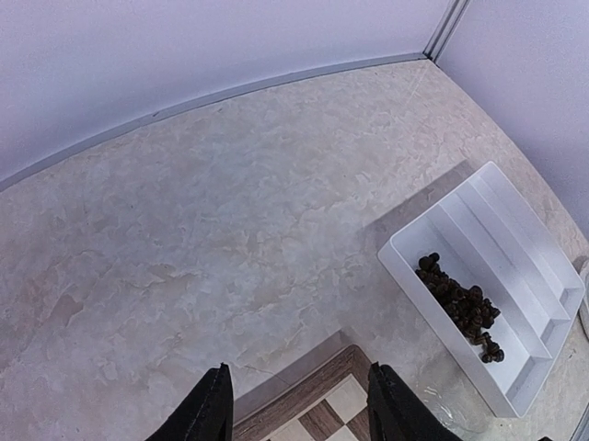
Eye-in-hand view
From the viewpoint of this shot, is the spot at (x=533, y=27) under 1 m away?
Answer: yes
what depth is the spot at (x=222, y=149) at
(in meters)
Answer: 0.390 m
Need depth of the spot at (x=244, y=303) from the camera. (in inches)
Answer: 12.0 in
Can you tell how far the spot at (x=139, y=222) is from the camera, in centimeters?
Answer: 32.2 cm
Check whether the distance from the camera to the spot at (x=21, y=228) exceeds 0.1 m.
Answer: yes
